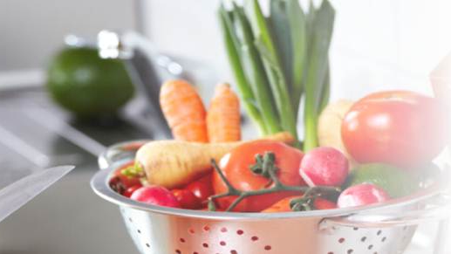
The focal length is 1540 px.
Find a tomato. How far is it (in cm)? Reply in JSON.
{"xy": [395, 128], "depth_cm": 114.8}
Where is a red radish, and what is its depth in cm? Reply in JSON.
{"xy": [324, 167], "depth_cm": 113.7}
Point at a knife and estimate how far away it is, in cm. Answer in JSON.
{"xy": [5, 202], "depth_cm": 113.0}
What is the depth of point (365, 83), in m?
1.500
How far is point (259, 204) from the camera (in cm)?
115.0
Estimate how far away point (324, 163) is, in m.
1.139
